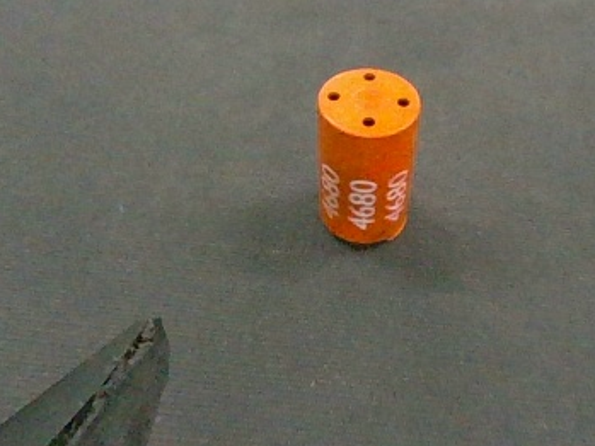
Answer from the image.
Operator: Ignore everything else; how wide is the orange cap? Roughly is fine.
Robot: 42 mm
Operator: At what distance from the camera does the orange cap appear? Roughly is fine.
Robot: Depth: 297 mm.
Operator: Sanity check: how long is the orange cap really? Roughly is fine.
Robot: My estimate is 85 mm.
